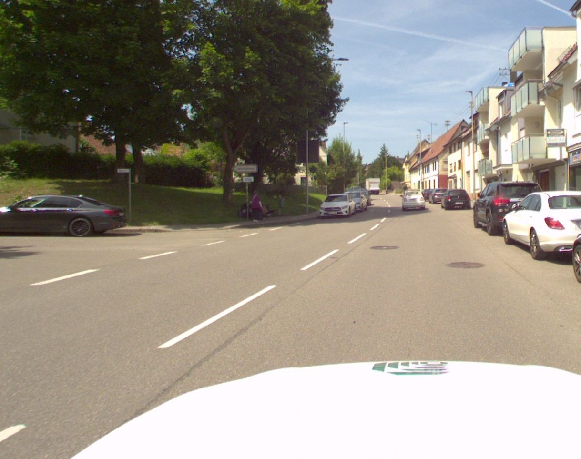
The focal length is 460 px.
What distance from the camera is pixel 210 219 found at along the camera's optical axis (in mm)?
24590

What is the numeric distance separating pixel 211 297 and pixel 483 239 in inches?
359

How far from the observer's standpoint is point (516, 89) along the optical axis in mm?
27442

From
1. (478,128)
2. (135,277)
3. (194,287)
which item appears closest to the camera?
(194,287)

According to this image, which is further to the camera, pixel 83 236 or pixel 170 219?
pixel 170 219

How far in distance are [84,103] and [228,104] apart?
681cm

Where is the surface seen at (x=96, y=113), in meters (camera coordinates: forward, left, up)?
(28.36, 10.22, 6.40)

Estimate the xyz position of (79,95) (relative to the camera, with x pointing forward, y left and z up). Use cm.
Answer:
(2373, 925, 616)

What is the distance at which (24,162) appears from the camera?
2808cm

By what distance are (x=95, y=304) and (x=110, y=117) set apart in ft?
65.2

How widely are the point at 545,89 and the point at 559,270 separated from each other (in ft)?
53.7

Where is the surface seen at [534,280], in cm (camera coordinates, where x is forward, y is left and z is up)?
(708, -404, -88)

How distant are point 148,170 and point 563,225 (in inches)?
1273

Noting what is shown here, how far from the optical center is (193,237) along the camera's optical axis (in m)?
18.8

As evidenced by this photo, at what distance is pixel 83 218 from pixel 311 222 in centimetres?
1041

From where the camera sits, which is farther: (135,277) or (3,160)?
(3,160)

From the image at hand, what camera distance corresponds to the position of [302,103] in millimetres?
25376

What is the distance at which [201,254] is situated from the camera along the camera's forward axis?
12848 mm

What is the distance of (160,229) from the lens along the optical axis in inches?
859

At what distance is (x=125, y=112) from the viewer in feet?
94.1

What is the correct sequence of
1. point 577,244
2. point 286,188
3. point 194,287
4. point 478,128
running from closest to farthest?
point 577,244 < point 194,287 < point 478,128 < point 286,188

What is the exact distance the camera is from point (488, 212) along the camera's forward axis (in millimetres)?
13980

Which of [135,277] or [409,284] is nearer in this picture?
[409,284]
